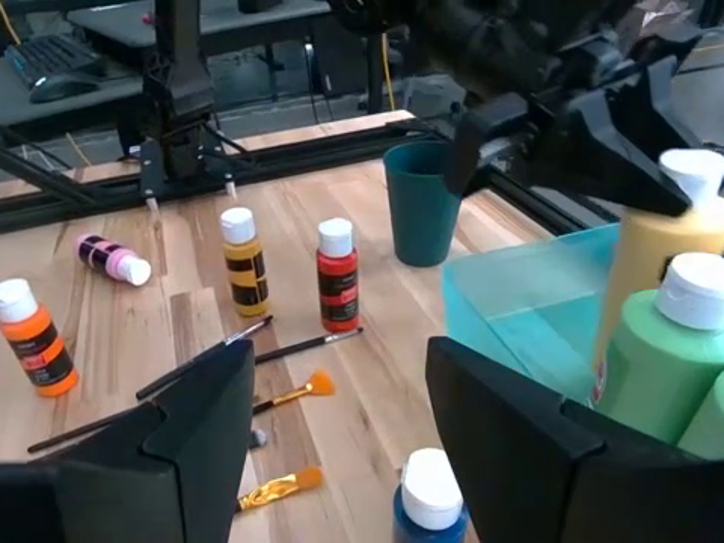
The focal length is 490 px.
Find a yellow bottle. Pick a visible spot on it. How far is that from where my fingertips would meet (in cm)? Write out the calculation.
Where the fingertips would meet: pixel (350, 355), depth ≈ 10.9 cm
Yellow bottle: pixel (240, 248), depth ≈ 41.5 cm
Ahead = object depth - fingertip depth = 41.5 - 10.9 = 30.6 cm
Right of the fingertips ≈ -6.3 cm
Down from the fingertips ≈ -3.8 cm
Total distance = sqrt(ahead^2 + right^2 + down^2) = sqrt(30.6^2 + (-6.3)^2 + (-3.8)^2) = 31.5 cm
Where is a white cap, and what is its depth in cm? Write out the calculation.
Position in the image: (706, 285)
Edge pixels: (686, 324), (720, 257)
Size in the image = sqrt((720 - 686)^2 + (324 - 257)^2) = 75 px
True size ≈ 3.2 cm
Distance from the camera = focal length * true size / size in the image = 490 * 3.2 / 75 = 20.9 cm
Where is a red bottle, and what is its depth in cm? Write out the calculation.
Position in the image: (338, 258)
Edge pixels: (319, 276), (356, 276)
Size in the image = 356 - 319 = 37 px
True size ≈ 3.0 cm
Distance from the camera = focal length * true size / size in the image = 490 * 3.0 / 37 = 39.7 cm
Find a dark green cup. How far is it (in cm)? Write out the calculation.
Position in the image: (424, 205)
Edge pixels: (416, 142), (432, 264)
Size in the image = sqrt((432 - 416)^2 + (264 - 142)^2) = 123 px
True size ≈ 12.4 cm
Distance from the camera = focal length * true size / size in the image = 490 * 12.4 / 123 = 49.4 cm
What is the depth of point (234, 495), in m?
0.087
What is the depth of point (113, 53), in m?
1.026
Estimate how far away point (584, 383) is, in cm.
36.2
